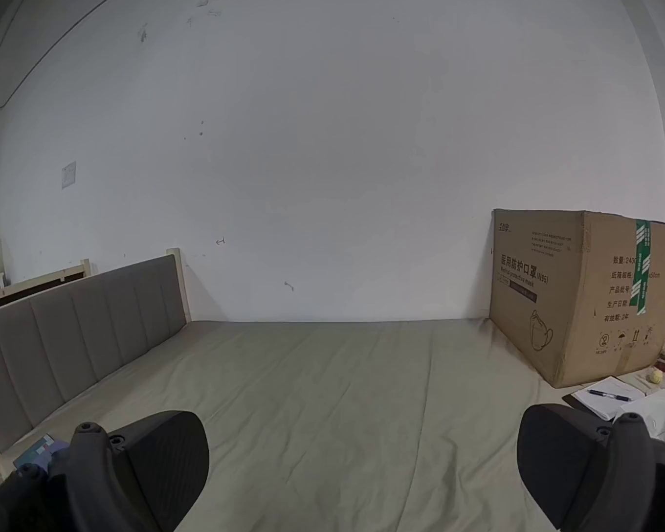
the point at x=274, y=80 observed depth	109.9 centimetres
the point at x=459, y=299 distance to camera	114.9 centimetres
the point at x=397, y=222 z-depth	113.6 centimetres
far object the point at x=335, y=324 vs the point at x=514, y=316	The point at x=335, y=324
the point at x=310, y=341 range from camera	103.8 centimetres
measured distance the point at x=274, y=80 to the point at x=397, y=222	87.3 centimetres
the point at x=310, y=341–the point at x=459, y=299 distance	67.9 centimetres
